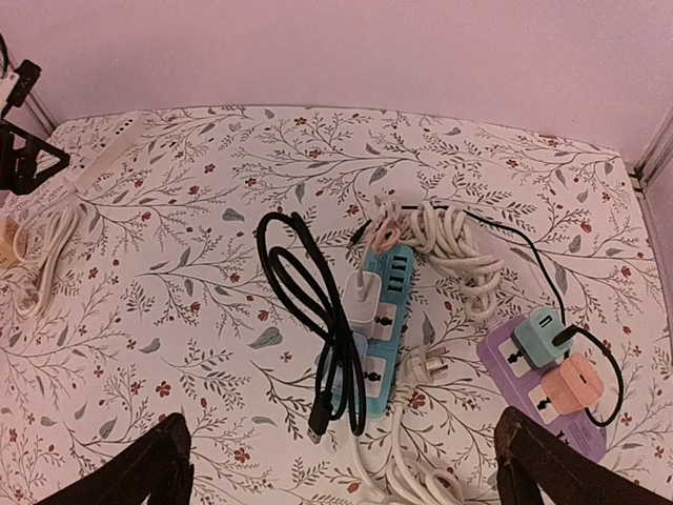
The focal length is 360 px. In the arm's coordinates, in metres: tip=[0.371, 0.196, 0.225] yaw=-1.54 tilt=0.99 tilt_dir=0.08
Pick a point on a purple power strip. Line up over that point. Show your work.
Purple power strip: pixel (573, 428)
Going straight down, the gripper lands at: (364, 444)
Error right in the picture ≈ 0.179 m
Error up in the picture ≈ -0.014 m (measured parallel to the ground, though from here the point appears above the landing spot)
Picture right, in the arm's axes = (cos(yaw), sin(yaw)) = (cos(-1.54), sin(-1.54)) = (0.031, -1.000)
Picture up, in the arm's axes = (-sin(yaw), cos(yaw)) = (1.000, 0.031)
Move = error right * picture right + error up * picture up = 0.179 * (0.031, -1.000) + (-0.014) * (1.000, 0.031) = (-0.008, -0.179) m
Target = tip + move = (0.371, 0.196) + (-0.008, -0.179) = (0.363, 0.017) m
Length of the move = sqrt((-0.008)^2 + (-0.179)^2) = 0.179 m
Already lined up (within 0.02 m)? 0.179 >= 0.02, so no
